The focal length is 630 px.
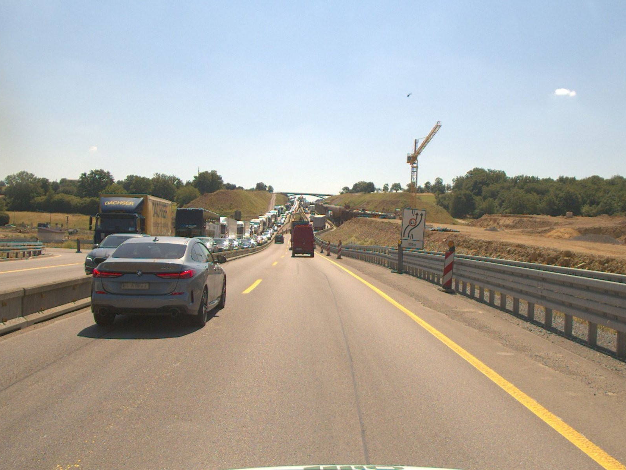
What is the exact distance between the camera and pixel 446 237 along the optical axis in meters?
57.8

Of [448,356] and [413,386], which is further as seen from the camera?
[448,356]

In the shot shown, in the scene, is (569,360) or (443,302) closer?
(569,360)

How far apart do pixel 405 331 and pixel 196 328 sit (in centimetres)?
332

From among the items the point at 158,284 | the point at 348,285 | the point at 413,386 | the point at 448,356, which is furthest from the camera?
the point at 348,285

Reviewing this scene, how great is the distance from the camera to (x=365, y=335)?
9.70m

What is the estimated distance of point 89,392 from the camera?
612 cm

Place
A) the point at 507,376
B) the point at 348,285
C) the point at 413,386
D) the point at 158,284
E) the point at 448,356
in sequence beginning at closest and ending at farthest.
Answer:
1. the point at 413,386
2. the point at 507,376
3. the point at 448,356
4. the point at 158,284
5. the point at 348,285

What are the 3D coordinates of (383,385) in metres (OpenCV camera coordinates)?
(0.72, 1.47, 6.44)

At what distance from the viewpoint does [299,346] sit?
870cm

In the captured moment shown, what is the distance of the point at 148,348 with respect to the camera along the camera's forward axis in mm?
8374

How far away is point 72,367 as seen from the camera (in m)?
7.21

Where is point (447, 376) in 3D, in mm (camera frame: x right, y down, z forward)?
(1509, 1517, 7085)

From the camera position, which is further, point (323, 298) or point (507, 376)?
point (323, 298)

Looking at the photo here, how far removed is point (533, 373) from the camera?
24.1 ft

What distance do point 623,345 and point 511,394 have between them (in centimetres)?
359

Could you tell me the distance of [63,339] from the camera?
8.94 meters

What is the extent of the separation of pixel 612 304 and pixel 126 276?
22.5ft

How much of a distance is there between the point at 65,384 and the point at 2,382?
594 millimetres

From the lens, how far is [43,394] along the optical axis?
5982mm

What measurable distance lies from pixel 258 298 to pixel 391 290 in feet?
16.2

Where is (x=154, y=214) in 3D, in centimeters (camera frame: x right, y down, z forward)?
(-918, -116, 3669)

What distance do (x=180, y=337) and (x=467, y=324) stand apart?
510 centimetres
